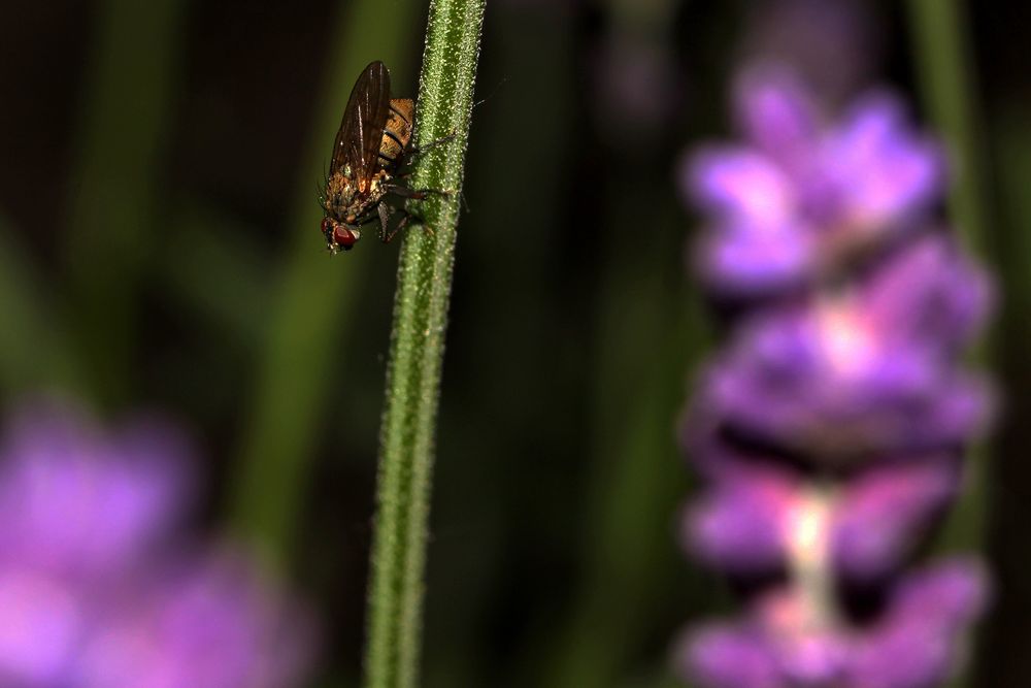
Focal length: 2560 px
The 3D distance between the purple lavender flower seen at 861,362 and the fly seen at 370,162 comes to twenty-one millimetres.
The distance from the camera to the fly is one hundred four millimetres.
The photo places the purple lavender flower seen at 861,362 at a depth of one hundred two millimetres.
